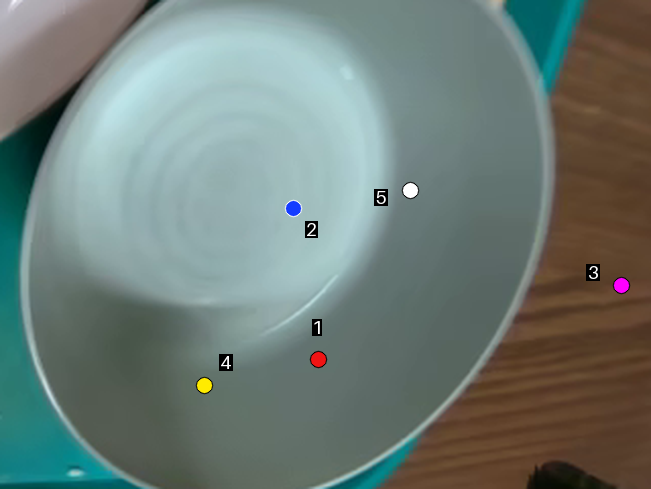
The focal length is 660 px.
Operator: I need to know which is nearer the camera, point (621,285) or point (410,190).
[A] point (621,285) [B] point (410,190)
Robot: B
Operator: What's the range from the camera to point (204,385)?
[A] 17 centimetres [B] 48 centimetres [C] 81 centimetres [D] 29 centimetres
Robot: A
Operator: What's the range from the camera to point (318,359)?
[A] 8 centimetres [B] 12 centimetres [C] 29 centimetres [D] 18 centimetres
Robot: D
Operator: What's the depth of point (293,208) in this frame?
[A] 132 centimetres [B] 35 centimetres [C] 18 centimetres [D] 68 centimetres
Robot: C
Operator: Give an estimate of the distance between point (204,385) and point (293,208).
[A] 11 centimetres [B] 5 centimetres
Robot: B
